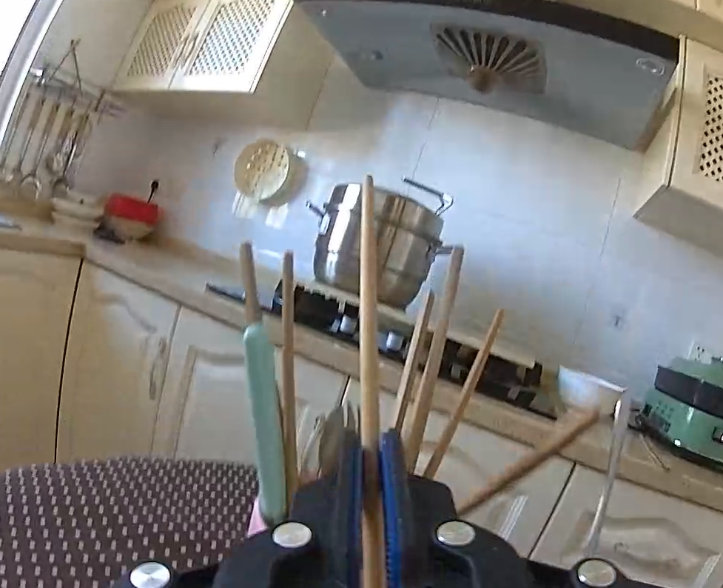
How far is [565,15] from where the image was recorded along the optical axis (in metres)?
0.73

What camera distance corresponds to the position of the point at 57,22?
44.41 inches

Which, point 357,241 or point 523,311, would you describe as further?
point 523,311

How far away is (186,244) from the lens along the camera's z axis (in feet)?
5.41

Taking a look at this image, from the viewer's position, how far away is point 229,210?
1.59 meters

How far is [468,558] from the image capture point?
0.07 metres

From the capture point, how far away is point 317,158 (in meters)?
1.47

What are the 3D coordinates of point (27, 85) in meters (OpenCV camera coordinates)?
(-1.136, -0.743, 1.129)

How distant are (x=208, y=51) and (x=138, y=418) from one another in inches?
45.02

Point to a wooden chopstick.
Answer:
(368, 317)

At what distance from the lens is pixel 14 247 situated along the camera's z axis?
2.768ft

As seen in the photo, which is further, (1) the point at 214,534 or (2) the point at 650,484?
(2) the point at 650,484

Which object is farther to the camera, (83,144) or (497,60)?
(83,144)

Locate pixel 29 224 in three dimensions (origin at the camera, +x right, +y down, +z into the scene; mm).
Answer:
(-947, -219, 1044)

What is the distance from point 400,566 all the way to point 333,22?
1.24 metres

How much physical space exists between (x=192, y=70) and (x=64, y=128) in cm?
54.6

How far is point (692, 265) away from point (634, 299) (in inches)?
8.39

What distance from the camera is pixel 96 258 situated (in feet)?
3.37

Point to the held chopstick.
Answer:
(372, 354)
